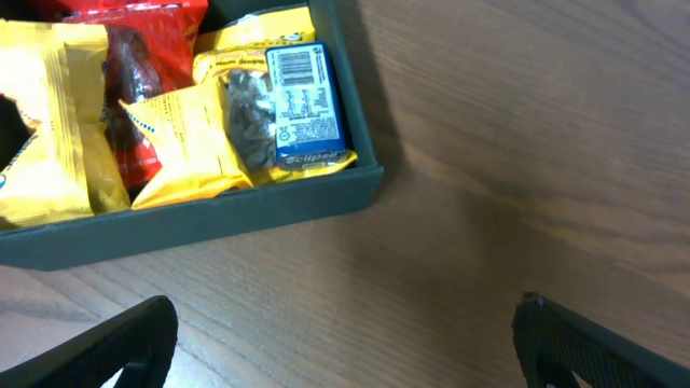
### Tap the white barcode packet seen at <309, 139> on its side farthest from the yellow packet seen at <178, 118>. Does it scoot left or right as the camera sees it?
Left

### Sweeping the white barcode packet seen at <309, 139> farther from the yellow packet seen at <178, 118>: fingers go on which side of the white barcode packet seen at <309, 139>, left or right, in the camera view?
Left

